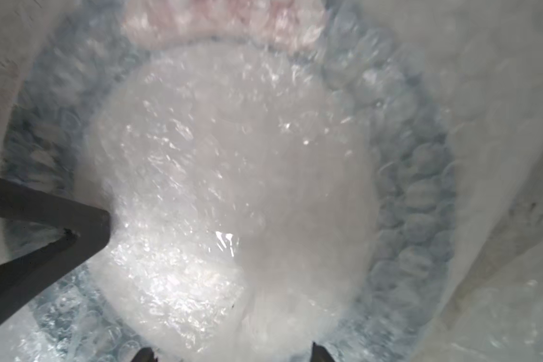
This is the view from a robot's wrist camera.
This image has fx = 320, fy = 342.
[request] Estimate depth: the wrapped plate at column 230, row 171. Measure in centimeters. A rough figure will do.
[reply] It's about 14 cm away.
